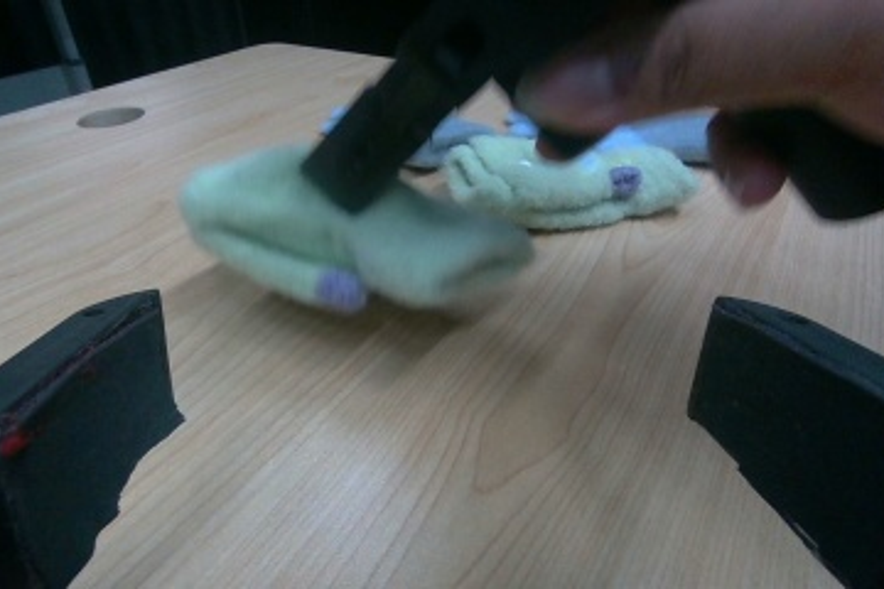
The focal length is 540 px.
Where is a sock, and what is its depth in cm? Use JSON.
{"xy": [620, 182], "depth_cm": 24.7}
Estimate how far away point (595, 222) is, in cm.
25.1
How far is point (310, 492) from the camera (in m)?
0.145
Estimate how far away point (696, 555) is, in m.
0.128
